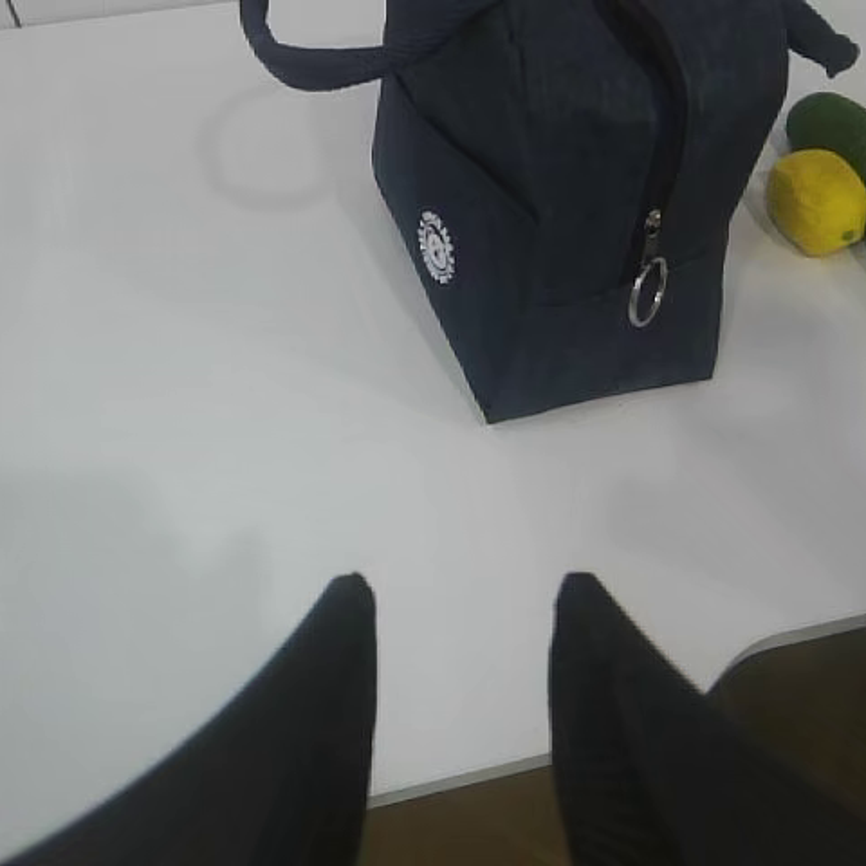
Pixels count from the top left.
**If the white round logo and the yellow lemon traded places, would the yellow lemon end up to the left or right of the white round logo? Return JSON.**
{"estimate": "left"}

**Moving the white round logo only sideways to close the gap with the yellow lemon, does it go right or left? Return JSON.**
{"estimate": "right"}

